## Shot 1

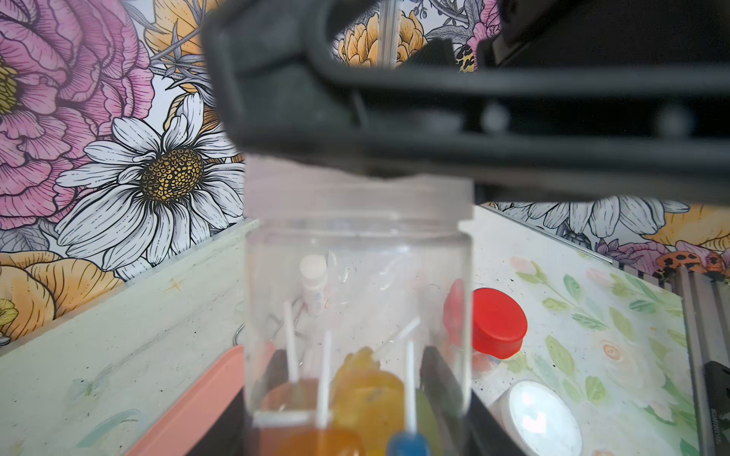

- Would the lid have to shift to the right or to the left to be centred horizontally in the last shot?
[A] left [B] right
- A
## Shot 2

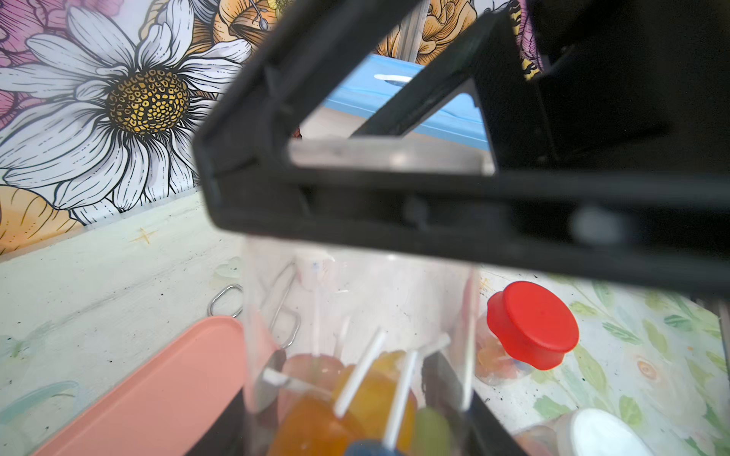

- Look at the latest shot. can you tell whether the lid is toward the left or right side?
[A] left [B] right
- B
